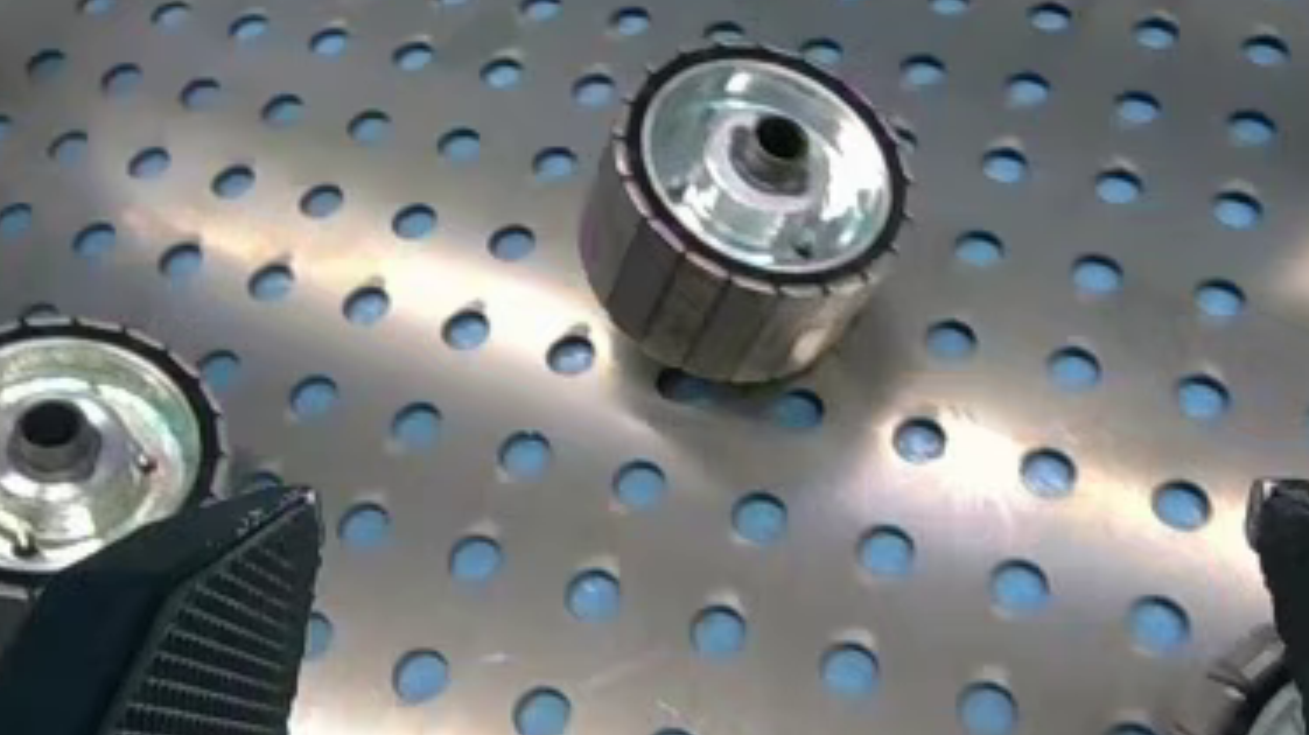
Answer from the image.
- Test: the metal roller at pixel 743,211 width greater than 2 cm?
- yes
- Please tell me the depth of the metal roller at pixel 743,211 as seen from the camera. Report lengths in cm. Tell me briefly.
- Depth: 16.9 cm.
